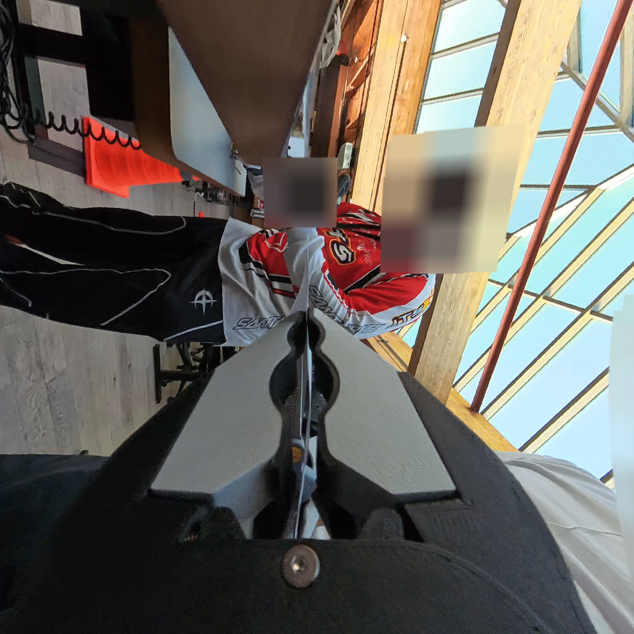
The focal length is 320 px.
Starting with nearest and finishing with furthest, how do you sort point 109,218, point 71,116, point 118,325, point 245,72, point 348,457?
point 348,457, point 245,72, point 118,325, point 109,218, point 71,116

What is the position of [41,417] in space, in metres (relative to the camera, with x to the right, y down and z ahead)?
(-1.157, 0.428, 1.290)

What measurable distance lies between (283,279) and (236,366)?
0.716 metres

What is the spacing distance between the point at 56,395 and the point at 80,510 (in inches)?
69.31

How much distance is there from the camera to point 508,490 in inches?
2.48

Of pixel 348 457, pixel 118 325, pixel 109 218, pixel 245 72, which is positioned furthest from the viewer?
pixel 109 218

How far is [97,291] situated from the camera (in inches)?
30.80

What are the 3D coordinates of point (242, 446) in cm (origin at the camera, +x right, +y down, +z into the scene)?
(-1.7, 3.0, 7.1)

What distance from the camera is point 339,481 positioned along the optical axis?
0.222 feet

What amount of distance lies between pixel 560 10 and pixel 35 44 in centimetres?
411.2

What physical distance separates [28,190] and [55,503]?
1111 mm

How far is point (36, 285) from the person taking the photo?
80.3 cm

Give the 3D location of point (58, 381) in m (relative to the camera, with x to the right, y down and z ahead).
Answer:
(-1.163, 0.297, 1.396)

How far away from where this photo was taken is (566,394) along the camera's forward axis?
13.296 ft

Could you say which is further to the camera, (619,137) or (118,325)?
(619,137)

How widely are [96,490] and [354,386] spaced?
0.064 metres

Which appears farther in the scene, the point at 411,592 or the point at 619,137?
the point at 619,137

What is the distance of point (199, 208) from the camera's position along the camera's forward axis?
4.127 meters

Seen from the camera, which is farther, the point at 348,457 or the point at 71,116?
the point at 71,116

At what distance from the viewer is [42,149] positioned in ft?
4.116

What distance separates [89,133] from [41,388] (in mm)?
1007

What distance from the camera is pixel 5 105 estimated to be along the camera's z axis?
1015mm

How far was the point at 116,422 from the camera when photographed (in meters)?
2.021
